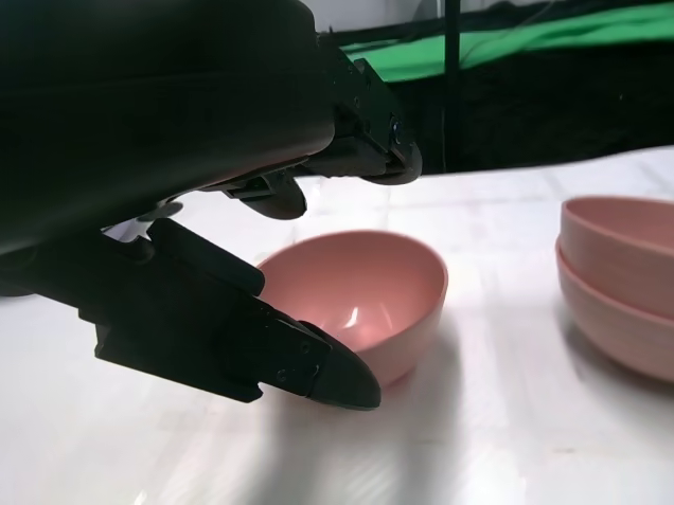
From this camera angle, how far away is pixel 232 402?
0.251 meters

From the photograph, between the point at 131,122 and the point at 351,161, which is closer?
the point at 131,122

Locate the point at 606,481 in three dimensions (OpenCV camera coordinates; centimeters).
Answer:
(11.8, 10.0, 18.0)

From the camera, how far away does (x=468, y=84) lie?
2.632 feet

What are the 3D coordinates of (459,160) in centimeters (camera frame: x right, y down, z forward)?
(25.3, -19.0, 86.2)

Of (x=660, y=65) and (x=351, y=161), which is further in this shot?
(x=660, y=65)

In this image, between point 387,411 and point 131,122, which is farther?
point 387,411

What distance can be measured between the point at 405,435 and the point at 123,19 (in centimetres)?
21.1

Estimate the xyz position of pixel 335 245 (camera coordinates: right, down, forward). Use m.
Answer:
(-0.001, -0.005, 0.277)

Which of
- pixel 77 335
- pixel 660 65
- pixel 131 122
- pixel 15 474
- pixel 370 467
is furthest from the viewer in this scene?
pixel 660 65

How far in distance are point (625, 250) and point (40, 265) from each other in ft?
0.684

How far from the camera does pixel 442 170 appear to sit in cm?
87.3

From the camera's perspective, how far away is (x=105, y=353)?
8.4cm

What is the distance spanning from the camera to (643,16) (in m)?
0.748

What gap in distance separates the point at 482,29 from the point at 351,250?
3.196 ft

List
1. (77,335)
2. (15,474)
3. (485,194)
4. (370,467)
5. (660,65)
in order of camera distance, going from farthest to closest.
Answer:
(660,65) > (485,194) > (77,335) > (15,474) > (370,467)

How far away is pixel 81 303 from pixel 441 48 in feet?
2.855

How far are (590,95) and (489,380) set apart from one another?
753 millimetres

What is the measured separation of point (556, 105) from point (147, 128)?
0.899m

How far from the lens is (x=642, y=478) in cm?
17.9

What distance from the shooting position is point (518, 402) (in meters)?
0.222

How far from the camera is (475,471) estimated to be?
0.193 m

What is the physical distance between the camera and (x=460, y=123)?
32.36 inches
